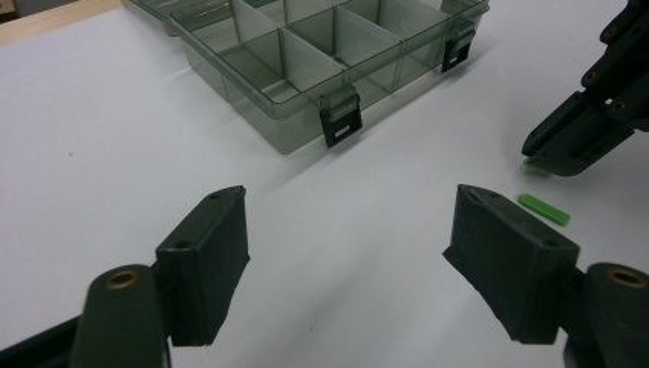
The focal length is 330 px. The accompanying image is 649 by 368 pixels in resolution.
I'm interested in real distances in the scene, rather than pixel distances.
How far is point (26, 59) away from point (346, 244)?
29.6 cm

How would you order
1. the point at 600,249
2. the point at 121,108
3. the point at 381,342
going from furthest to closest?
the point at 121,108 → the point at 600,249 → the point at 381,342

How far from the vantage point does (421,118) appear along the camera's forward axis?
0.23 metres

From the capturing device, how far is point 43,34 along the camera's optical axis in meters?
0.28

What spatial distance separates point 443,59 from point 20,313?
293 mm

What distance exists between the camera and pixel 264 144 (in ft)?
0.69

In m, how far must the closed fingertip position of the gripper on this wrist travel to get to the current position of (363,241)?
0.06

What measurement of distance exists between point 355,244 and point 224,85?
134 millimetres

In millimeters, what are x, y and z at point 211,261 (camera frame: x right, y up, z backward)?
(-25, -17, -74)

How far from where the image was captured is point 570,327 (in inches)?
2.39

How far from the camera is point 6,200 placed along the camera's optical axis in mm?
182

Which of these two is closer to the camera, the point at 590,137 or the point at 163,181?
the point at 590,137

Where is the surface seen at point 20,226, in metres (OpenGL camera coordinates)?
(-0.159, -0.022, -0.173)

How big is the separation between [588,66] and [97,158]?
1.206 feet

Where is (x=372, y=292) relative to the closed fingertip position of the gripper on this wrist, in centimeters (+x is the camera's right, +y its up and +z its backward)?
(1.3, -4.2, -4.0)

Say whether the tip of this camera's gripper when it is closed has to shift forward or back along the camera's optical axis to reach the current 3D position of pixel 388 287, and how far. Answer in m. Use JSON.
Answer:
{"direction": "forward", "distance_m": 0.042}

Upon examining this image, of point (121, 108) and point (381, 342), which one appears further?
point (121, 108)

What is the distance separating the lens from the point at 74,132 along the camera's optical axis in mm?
215

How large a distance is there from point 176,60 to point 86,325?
0.846 feet

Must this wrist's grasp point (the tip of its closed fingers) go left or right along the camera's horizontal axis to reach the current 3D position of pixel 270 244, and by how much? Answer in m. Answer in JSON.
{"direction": "left", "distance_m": 0.037}

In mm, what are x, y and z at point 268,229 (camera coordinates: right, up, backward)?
(-29, -23, -173)

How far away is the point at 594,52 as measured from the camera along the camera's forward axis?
279mm

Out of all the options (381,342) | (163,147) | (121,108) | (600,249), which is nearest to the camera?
(381,342)

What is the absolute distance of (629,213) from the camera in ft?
0.60

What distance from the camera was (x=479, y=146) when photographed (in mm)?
211

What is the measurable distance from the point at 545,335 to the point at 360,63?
0.518 ft

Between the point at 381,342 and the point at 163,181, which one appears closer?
the point at 381,342
